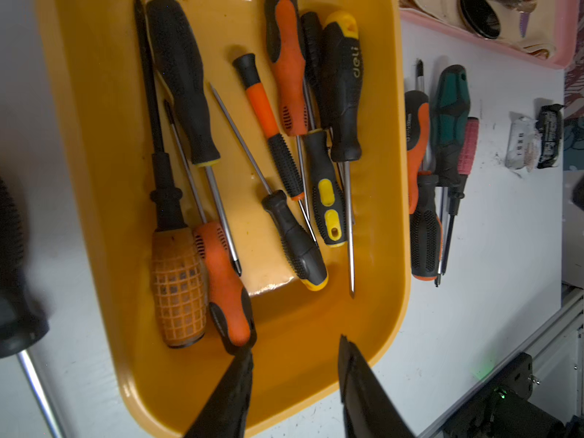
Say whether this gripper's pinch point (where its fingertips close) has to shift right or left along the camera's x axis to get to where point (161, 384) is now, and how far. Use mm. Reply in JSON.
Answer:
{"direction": "left", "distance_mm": 65}

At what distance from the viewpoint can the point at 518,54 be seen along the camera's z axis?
292mm

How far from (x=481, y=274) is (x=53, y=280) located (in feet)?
1.37

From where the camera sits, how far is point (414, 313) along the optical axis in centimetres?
26.6

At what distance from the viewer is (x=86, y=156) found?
0.284 ft

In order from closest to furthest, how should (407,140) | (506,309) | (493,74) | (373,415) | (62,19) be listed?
(373,415), (62,19), (407,140), (493,74), (506,309)

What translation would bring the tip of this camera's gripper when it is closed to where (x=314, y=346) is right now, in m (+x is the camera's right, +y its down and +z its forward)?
(0.014, 0.032, 0.072)

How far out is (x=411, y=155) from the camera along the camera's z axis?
20.9cm

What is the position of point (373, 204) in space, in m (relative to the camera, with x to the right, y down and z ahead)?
(0.057, -0.009, 0.170)

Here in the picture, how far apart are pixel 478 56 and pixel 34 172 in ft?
1.32

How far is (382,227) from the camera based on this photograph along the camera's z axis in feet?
0.55

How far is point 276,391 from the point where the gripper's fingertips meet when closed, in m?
0.06

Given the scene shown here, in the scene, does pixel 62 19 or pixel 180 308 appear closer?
pixel 62 19

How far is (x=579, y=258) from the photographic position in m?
0.46

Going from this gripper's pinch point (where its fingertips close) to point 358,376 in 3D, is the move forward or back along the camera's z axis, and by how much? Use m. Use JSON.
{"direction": "back", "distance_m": 0.021}

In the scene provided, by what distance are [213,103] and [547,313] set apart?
1.929 feet

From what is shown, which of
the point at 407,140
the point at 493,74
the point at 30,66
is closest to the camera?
the point at 30,66

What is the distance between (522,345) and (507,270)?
0.456 ft

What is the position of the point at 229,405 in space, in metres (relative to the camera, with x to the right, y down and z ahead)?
(-0.016, 0.046, 0.066)

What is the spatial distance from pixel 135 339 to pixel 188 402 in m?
0.04

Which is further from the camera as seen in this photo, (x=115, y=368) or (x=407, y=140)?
(x=407, y=140)

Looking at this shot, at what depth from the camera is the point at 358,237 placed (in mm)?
186

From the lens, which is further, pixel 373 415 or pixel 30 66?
pixel 30 66

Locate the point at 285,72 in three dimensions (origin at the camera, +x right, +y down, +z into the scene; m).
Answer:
(-0.004, -0.091, 0.160)

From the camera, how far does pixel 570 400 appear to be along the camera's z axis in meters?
0.48

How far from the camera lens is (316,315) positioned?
193mm

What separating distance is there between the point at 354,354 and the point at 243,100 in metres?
0.15
